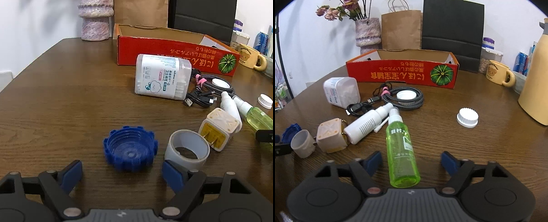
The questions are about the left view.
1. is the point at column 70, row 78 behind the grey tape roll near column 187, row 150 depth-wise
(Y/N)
Y
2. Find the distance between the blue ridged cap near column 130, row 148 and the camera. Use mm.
Estimated at 170 mm.
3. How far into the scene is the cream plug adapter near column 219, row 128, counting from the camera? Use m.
Roughly 0.179 m.
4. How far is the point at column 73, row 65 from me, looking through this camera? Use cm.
Approximately 37.6 cm.
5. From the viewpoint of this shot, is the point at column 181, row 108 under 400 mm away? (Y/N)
Y
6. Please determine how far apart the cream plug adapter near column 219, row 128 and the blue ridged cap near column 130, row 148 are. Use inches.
They're about 4.2 in apart.
